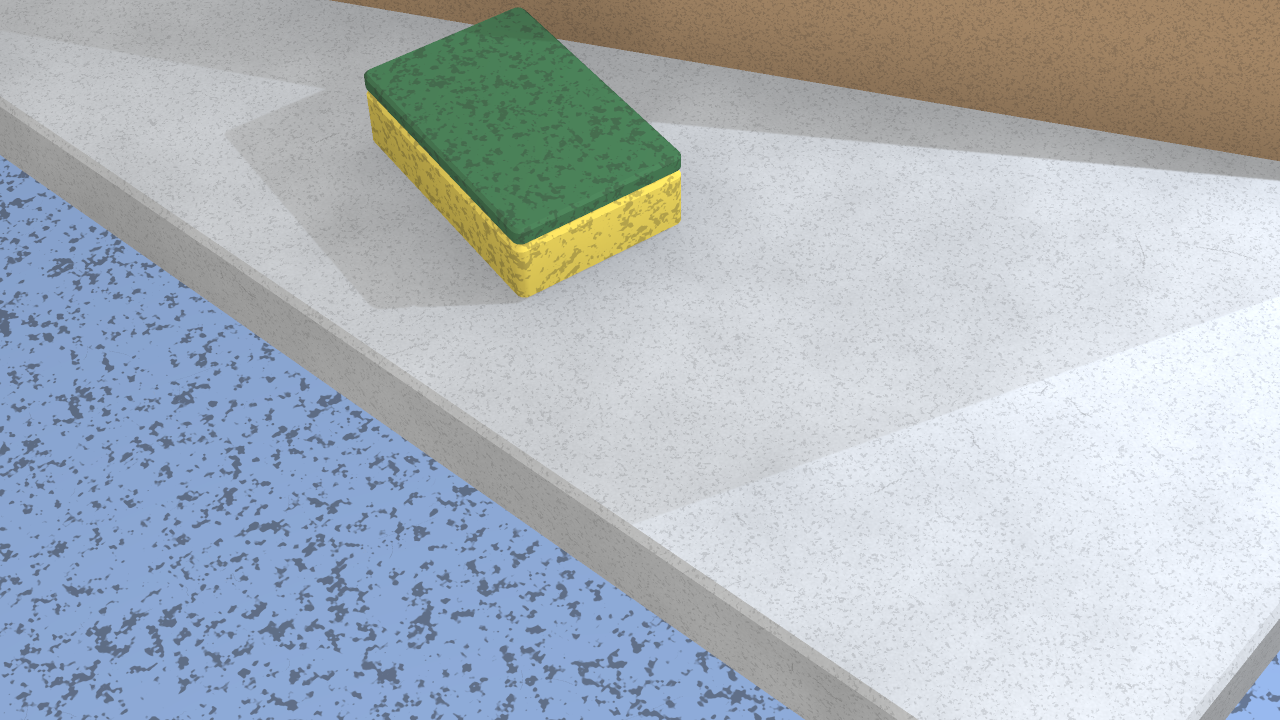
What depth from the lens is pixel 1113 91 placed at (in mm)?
595

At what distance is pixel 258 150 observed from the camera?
0.61 metres

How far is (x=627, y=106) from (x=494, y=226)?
5.6 cm

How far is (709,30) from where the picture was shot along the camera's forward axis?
621 mm

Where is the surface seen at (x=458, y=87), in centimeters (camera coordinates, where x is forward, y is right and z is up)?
(58.2, -5.3, 7.9)

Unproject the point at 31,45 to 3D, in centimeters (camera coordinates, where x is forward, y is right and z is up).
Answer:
(64.3, -19.6, 10.1)

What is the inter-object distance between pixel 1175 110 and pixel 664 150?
0.16 metres

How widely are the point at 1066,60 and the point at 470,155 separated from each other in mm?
179

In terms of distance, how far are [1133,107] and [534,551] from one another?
2.882ft

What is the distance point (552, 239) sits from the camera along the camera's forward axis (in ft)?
1.80

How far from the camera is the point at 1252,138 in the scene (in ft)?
1.94

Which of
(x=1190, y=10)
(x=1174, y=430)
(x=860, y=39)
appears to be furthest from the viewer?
(x=860, y=39)

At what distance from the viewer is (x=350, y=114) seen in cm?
61.7

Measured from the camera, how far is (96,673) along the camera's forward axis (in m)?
1.35

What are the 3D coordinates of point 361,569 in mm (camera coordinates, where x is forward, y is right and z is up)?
(1411, -197, -148)

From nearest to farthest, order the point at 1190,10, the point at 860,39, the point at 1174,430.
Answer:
1. the point at 1174,430
2. the point at 1190,10
3. the point at 860,39

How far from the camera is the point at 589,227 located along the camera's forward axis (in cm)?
55.5

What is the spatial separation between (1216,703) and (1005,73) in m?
0.21

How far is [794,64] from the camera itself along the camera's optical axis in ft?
2.04

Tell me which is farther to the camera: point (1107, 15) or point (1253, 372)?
point (1107, 15)

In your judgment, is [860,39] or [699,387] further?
[860,39]

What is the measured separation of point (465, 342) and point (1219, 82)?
23.2cm

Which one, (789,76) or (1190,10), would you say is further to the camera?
(789,76)
